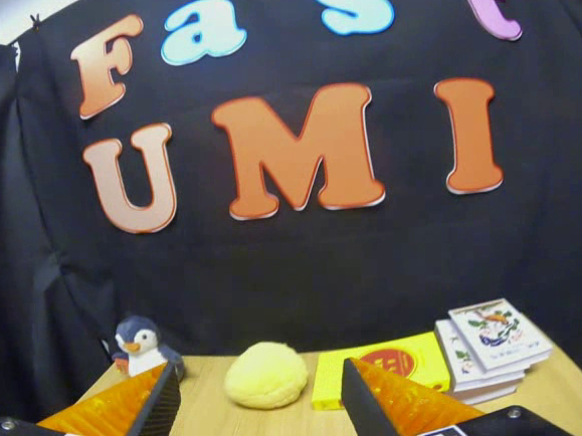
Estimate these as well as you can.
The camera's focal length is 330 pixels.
Tell me the distance from the camera to the yellow bun. Answer in centimeters. No need to be exact.
Answer:
55
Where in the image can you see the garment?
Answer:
Not found
Let me know the depth of the point at (235,297). Answer in centimeters. No need to be exact.
Answer:
85
At which pixel can you see a toy penguin, and how far away, in centimeters?
Answer:
(142,347), 62 cm
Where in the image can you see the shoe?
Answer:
Not visible
